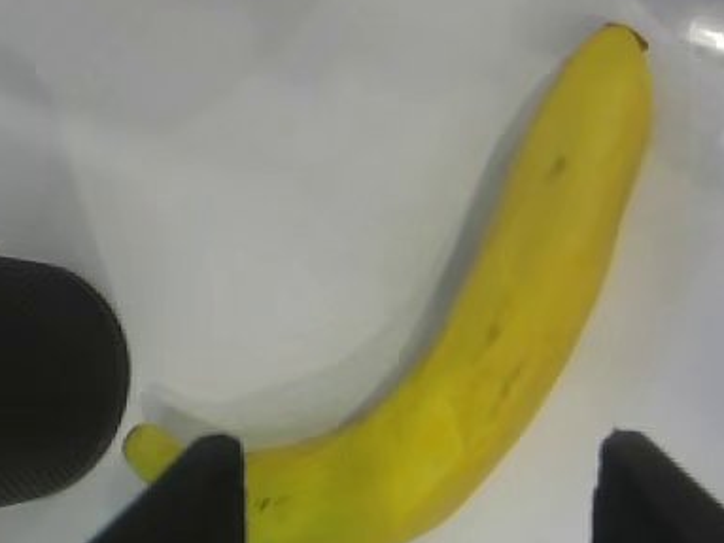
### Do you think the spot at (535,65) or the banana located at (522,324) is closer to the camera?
banana located at (522,324)

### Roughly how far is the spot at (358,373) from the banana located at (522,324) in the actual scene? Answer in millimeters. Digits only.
67

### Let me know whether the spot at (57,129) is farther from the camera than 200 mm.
Yes

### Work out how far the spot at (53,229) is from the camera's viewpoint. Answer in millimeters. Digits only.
323

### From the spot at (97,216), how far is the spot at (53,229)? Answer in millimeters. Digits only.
17

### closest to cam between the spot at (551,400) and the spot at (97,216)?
spot at (551,400)

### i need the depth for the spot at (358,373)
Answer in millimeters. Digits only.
289

